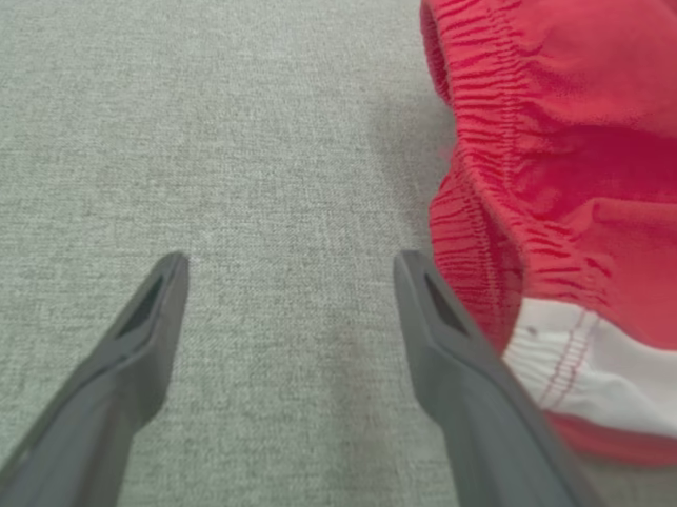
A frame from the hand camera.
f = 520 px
[request] Give me the depth of the spot at (183,112).
(A) 0.113 metres (B) 0.194 metres
[reply] B
[request] Please estimate how far the spot at (183,112) lies from the spot at (117,65).
(A) 0.045 metres (B) 0.081 metres
[reply] A
[request] The spot at (10,360) is how far from the camera?
(A) 0.244 metres (B) 0.485 metres (C) 0.123 metres
[reply] C
[request] For the spot at (650,109) and the spot at (117,65), whose distance to the camera is larger?
(A) the spot at (650,109) (B) the spot at (117,65)
[reply] B
